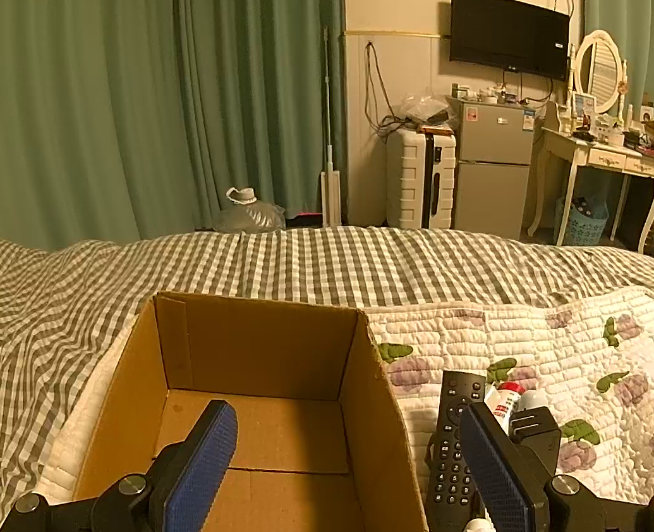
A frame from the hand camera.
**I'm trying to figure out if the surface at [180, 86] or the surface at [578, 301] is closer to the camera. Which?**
The surface at [578, 301].

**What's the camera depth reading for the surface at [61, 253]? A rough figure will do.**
54cm.

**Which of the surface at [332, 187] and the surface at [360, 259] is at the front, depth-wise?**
The surface at [360, 259].

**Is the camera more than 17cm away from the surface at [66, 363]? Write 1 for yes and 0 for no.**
1

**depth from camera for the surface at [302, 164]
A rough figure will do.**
211cm.

